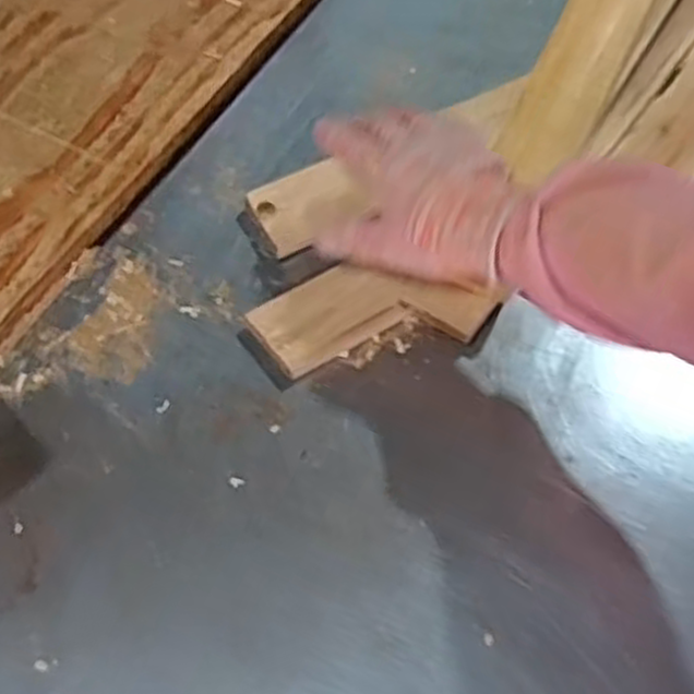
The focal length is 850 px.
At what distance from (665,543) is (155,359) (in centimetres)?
37.2

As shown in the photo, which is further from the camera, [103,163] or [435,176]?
[103,163]

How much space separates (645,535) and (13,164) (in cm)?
55.4

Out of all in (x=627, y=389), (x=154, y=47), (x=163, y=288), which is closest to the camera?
(x=627, y=389)

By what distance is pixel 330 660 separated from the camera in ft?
1.68

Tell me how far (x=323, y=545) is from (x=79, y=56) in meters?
0.48

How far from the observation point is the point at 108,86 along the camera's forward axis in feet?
2.40

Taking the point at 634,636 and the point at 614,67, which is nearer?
the point at 634,636

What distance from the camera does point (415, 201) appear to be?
1.748 ft

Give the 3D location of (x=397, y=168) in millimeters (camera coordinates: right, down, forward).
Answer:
(33, -113, 546)

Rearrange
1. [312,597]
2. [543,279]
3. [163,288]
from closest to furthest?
[543,279]
[312,597]
[163,288]

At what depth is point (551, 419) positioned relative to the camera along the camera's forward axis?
23.03 inches

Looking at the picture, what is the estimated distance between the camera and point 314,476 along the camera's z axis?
57.3 cm

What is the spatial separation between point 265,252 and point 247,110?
0.15 metres

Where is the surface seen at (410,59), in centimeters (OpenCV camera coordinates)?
(5.6, -24.9, 75.3)

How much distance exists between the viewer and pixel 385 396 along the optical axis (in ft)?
1.97

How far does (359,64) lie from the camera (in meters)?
0.75

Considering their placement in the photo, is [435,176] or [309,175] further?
[309,175]

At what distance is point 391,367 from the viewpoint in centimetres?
61.2

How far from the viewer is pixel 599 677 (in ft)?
1.65

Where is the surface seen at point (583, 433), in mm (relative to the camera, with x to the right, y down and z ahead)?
(163, 60, 578)

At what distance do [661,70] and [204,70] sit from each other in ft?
1.24

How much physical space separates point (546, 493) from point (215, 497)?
0.22m
